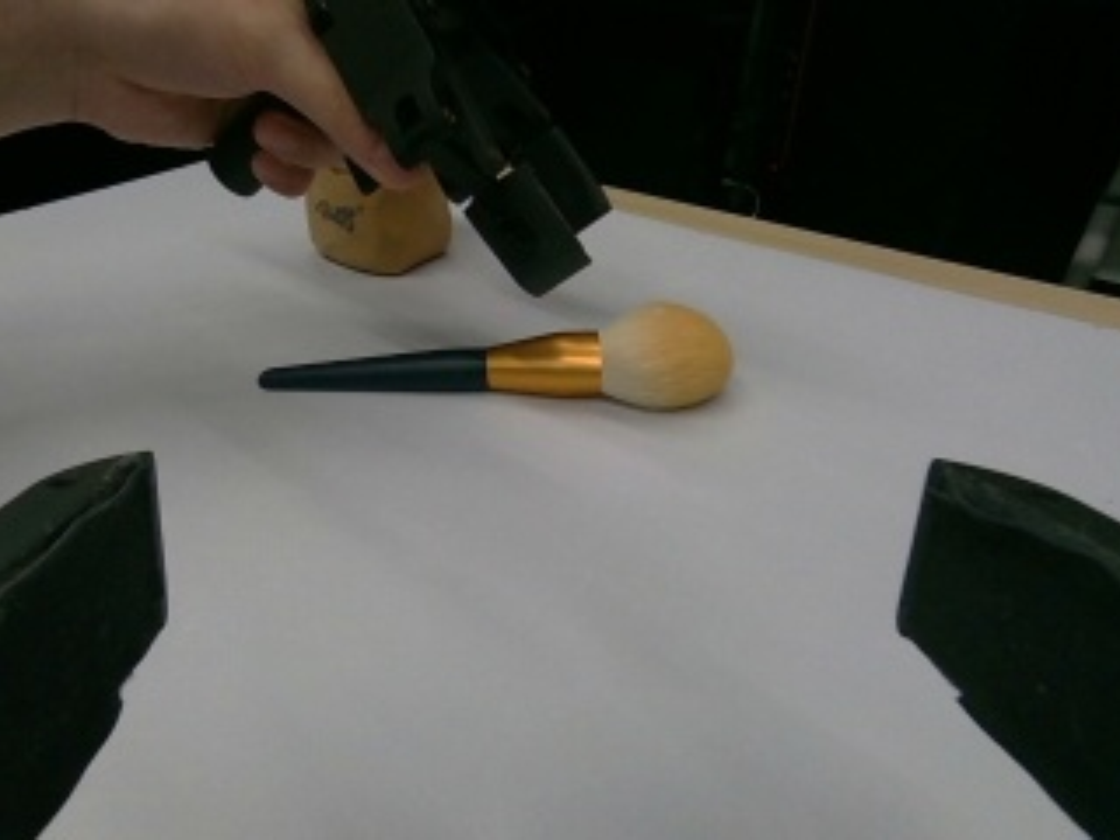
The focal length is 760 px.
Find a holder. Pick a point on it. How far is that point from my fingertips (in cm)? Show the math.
Where the fingertips would meet: pixel (513, 463), depth ~ 11.2 cm
Holder: pixel (379, 229), depth ~ 41.3 cm
Forward = object depth - fingertip depth = 41.3 - 11.2 = 30.1 cm
Right of the fingertips ~ -4.9 cm
Down from the fingertips ~ -11.0 cm
Distance = sqrt(forward**2 + right**2 + down**2) = sqrt(30.1**2 + (-4.9)**2 + (-11.0)**2) = 32.4 cm
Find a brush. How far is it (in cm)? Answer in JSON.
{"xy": [502, 369], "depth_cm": 31.2}
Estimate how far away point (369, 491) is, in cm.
27.2
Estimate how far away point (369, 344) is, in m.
0.362
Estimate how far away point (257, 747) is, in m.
0.192
